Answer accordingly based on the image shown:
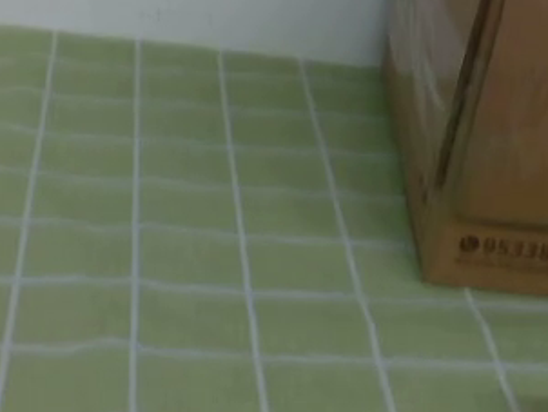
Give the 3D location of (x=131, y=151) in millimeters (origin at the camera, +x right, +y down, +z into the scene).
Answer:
(-71, -27, 543)

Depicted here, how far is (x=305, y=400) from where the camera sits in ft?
1.359

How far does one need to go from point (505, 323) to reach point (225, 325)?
0.121m

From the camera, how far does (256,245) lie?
19.41 inches

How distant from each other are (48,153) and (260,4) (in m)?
0.176

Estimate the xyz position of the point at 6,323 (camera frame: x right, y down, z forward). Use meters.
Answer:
(-0.103, 0.045, 0.422)

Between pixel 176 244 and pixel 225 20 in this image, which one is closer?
pixel 176 244

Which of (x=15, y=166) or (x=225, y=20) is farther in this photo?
(x=225, y=20)

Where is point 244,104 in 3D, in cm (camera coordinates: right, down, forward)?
(-1.6, -5.6, 60.3)

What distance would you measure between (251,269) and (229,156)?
3.73 inches

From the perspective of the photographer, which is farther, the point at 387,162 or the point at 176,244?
the point at 387,162

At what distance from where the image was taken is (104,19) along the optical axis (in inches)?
25.24

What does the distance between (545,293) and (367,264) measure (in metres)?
0.078

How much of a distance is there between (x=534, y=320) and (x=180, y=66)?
0.259 m

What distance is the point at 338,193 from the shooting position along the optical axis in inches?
21.29

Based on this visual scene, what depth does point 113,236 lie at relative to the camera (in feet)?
1.577

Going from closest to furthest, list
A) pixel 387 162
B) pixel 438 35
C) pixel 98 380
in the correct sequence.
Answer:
1. pixel 98 380
2. pixel 438 35
3. pixel 387 162

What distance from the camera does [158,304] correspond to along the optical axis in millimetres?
447

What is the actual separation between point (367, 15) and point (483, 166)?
0.219m

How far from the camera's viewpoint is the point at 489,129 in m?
0.439

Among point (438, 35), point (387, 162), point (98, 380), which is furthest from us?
point (387, 162)

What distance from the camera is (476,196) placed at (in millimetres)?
459

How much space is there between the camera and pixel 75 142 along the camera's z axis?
0.543 m
